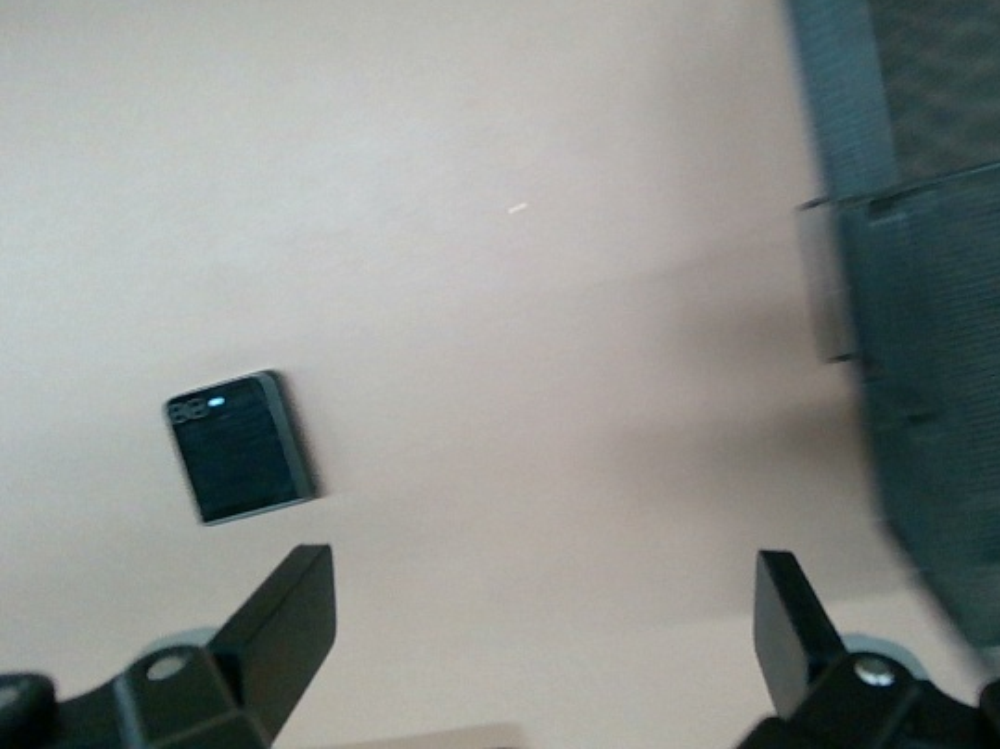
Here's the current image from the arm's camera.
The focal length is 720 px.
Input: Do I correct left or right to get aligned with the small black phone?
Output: left
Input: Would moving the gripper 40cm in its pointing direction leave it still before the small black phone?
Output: No
